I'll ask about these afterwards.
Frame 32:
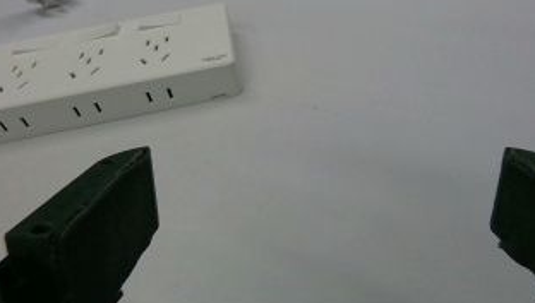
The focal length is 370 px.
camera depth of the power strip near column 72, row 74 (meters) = 0.23
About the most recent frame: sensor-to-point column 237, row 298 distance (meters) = 0.15
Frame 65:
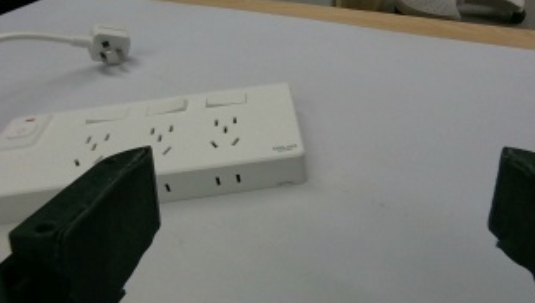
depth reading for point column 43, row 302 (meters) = 0.06
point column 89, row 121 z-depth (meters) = 0.28
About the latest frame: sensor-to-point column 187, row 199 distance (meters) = 0.24
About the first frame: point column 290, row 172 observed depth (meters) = 0.19
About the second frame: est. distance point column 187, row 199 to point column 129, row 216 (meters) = 0.16
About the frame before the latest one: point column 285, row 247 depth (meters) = 0.16
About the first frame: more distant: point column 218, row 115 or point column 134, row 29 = point column 134, row 29
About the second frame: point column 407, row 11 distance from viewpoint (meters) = 1.70
